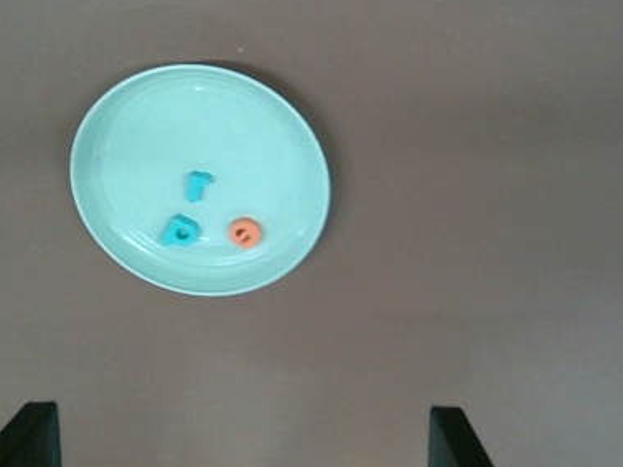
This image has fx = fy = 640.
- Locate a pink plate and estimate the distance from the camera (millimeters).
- I can't spot any pink plate.
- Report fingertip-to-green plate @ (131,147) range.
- about 360 millimetres
